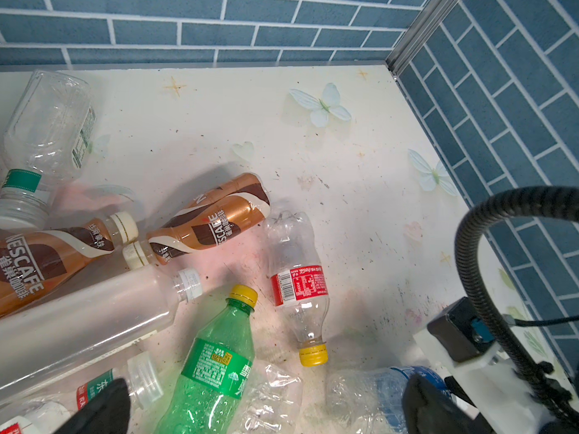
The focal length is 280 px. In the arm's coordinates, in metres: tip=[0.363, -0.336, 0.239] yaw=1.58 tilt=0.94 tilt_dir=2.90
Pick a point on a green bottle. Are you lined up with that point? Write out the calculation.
Green bottle: pixel (214, 369)
Going straight down, the gripper lands at: (199, 375)
Gap right in the image ~ 0.012 m
Gap up in the image ~ 0.004 m
Image right, in the arm's axes = (cos(yaw), sin(yaw)) = (cos(1.58), sin(1.58)) = (-0.009, 1.000)
Image up, in the arm's axes = (-sin(yaw), cos(yaw)) = (-1.000, -0.009)
Move = gap right * image right + gap up * image up = 0.012 * (-0.009, 1.000) + 0.004 * (-1.000, -0.009) = (-0.004, 0.012) m
Goal = tip + move = (0.363, -0.336) + (-0.004, 0.012) = (0.359, -0.324) m
Distance to move = sqrt((-0.004)**2 + 0.012**2) = 0.013 m
Lined up (within 0.02 m)? 0.013 < 0.02, so yes
